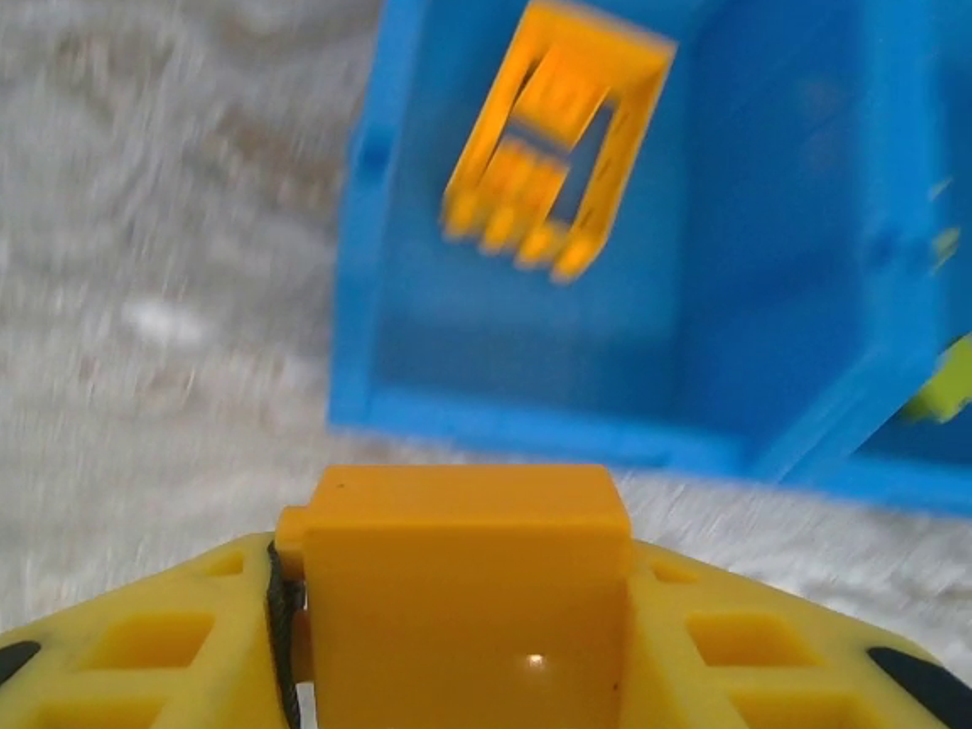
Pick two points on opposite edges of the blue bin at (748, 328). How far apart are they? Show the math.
Actual size ≈ 16.6 cm
Opposite edges: (345, 204), (934, 204)
Size in pixels = 934 - 345 = 589 px
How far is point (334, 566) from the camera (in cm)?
7.9
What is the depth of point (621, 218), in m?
0.294
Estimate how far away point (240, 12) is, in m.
0.296
